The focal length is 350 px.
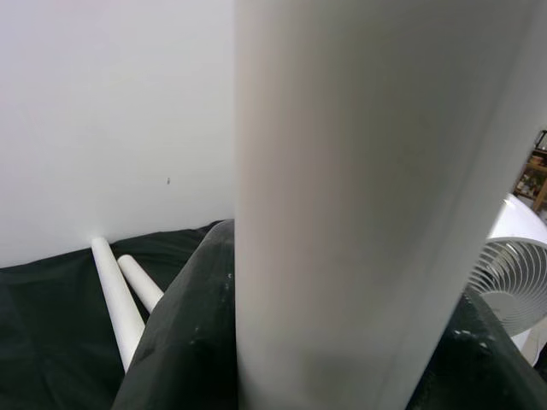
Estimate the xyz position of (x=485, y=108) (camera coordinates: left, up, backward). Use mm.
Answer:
(-29, 13, -47)

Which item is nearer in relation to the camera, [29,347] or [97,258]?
[29,347]

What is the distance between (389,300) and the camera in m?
0.060

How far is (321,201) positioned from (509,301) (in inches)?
24.48

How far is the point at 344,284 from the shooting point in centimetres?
5.8

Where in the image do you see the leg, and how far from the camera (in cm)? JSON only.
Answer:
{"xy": [358, 196], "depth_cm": 5.2}

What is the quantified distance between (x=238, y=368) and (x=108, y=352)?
1.402 feet

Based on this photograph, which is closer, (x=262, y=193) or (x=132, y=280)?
(x=262, y=193)

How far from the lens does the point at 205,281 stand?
6.3cm

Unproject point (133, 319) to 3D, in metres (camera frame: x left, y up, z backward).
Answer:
(0.179, -0.142, -0.436)

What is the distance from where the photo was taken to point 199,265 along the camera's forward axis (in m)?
0.068

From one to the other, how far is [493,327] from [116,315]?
0.464m

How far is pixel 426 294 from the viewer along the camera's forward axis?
0.062 m

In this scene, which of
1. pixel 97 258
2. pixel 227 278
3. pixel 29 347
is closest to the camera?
pixel 227 278

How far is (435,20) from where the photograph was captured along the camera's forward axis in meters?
0.043

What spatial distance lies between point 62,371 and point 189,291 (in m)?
0.425

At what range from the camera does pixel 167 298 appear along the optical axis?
2.51 inches

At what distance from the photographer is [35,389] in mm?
360
